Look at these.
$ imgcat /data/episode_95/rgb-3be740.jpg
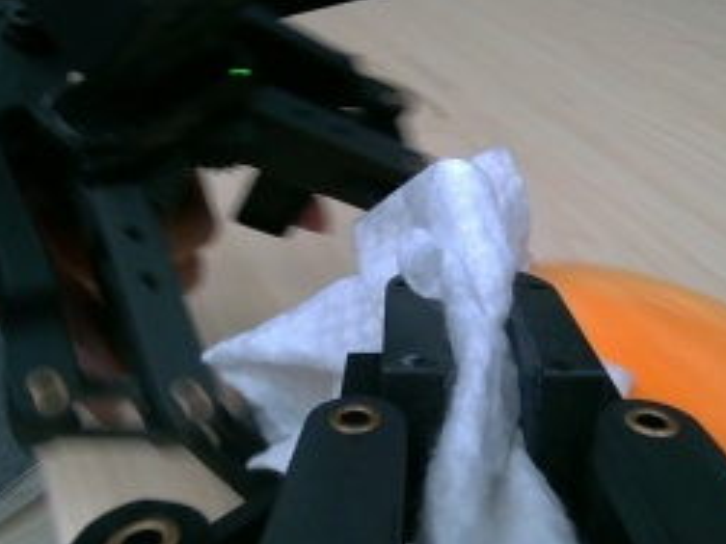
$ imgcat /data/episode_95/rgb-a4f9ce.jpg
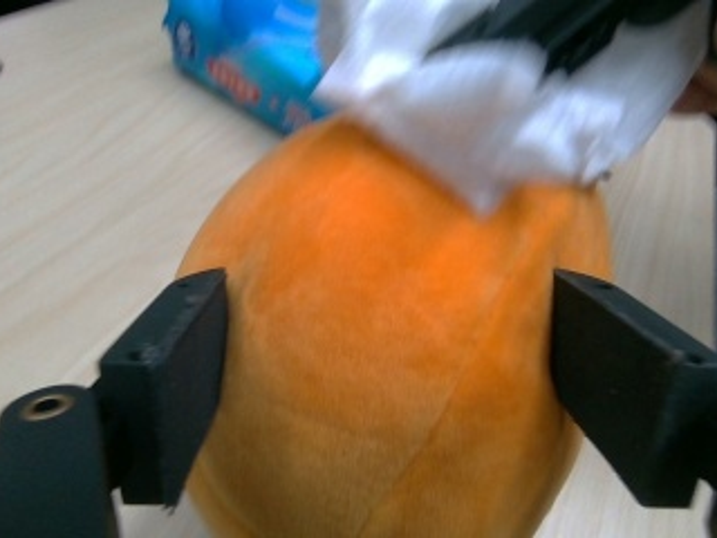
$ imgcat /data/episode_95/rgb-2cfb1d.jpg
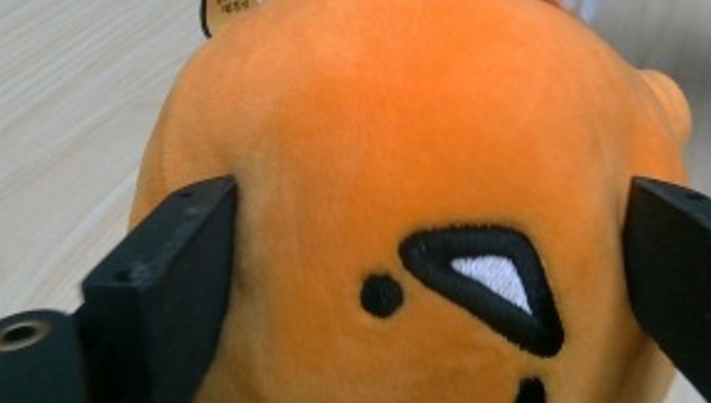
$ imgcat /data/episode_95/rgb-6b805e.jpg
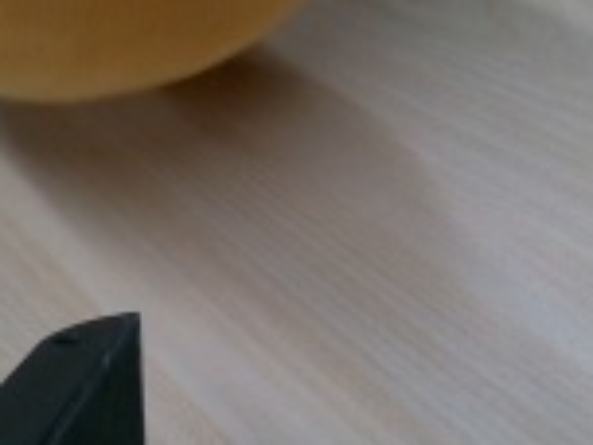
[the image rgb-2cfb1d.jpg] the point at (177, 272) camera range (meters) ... 0.067
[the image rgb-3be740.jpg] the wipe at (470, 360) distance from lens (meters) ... 0.082
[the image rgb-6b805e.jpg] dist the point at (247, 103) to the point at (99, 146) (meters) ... 0.041
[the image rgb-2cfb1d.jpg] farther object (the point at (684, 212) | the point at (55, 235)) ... point at (55, 235)
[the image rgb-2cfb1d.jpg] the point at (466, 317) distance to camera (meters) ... 0.077
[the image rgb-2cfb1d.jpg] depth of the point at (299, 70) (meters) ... 0.086
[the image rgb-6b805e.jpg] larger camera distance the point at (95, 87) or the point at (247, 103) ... point at (247, 103)
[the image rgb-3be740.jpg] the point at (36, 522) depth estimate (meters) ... 0.295
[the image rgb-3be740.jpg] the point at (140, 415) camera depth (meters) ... 0.118
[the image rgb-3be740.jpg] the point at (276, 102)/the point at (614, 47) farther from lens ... point at (614, 47)
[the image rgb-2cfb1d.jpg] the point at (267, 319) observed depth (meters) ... 0.081
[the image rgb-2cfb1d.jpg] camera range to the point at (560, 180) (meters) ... 0.082
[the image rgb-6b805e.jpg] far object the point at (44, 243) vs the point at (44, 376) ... point at (44, 243)
